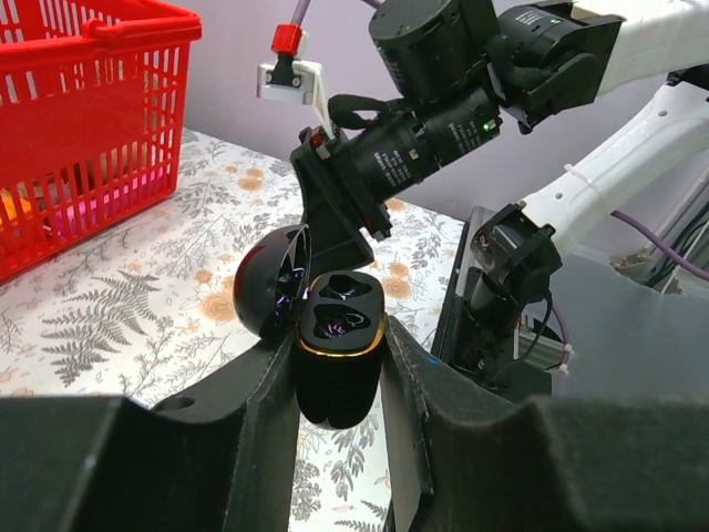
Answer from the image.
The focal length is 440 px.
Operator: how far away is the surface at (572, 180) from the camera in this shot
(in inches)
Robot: ~17.1 in.
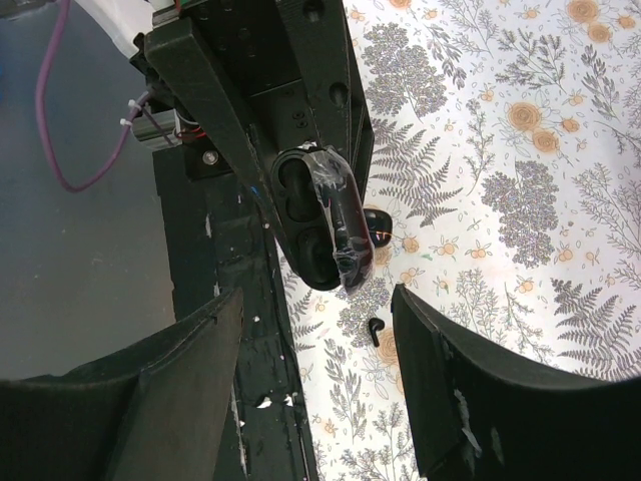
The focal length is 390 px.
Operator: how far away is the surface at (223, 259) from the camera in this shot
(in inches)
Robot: ~18.7 in.
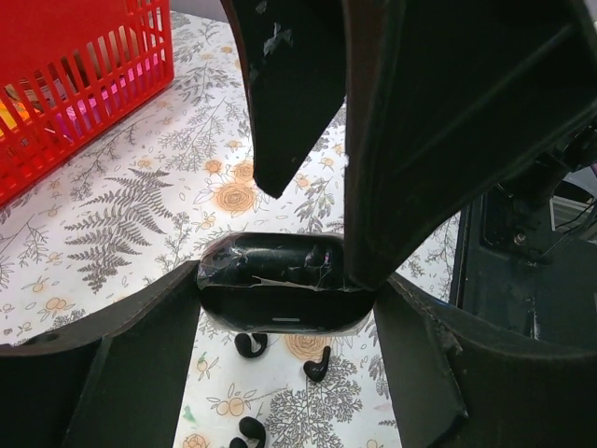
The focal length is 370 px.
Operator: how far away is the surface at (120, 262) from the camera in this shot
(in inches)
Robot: ~13.5 in.
